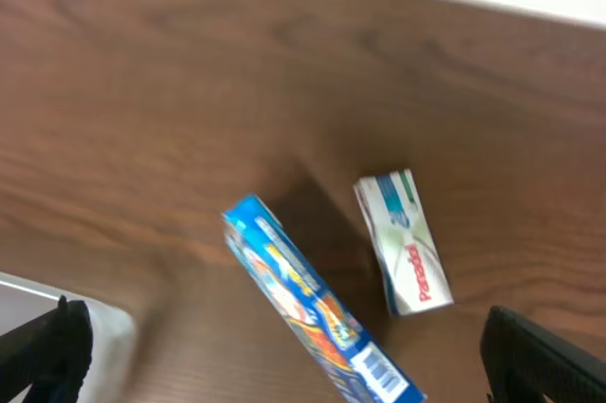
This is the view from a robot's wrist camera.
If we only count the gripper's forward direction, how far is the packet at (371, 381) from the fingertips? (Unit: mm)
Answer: Approx. 98 millimeters.
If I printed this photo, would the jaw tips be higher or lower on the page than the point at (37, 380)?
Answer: Higher.
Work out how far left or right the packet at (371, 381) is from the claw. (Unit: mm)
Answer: 51 millimeters to the right.
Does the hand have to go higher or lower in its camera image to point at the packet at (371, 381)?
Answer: Down.
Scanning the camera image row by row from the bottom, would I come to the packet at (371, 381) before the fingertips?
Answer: Yes.
